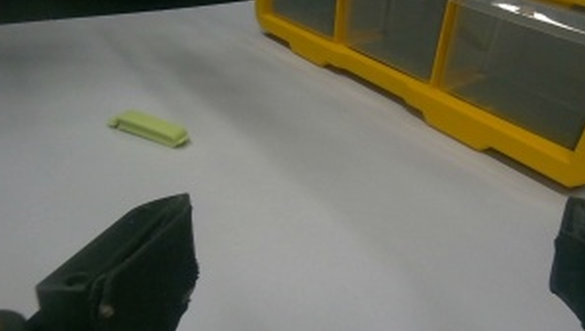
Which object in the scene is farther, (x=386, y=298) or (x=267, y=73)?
(x=267, y=73)

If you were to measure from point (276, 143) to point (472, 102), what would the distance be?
0.15m

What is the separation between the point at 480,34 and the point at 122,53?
34.3cm

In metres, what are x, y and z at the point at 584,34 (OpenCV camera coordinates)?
(0.160, -0.072, 0.223)

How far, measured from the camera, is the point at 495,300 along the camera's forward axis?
19.0cm

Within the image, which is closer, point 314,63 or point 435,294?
point 435,294

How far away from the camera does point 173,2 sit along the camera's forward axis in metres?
0.62

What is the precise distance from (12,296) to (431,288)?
19.2cm

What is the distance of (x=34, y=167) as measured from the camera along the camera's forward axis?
283mm

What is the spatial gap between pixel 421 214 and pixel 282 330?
0.11m

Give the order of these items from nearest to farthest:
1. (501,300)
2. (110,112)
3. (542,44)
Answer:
1. (501,300)
2. (542,44)
3. (110,112)

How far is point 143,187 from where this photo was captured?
266 mm

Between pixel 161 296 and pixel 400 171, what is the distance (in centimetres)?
22.2

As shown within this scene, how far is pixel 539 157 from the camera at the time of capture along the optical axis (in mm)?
263

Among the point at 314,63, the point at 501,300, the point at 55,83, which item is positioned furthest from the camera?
the point at 314,63

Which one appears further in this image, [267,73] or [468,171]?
[267,73]

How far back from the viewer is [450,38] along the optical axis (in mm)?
307

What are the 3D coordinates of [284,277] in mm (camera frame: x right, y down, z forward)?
(-3, 54, 204)

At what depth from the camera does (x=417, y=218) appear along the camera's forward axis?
241 mm

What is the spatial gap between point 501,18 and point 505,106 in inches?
2.29

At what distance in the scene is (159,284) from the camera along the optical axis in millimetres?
81

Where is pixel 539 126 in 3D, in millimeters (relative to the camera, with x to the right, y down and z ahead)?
(164, -26, 271)

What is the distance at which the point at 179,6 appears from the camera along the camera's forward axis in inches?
24.56
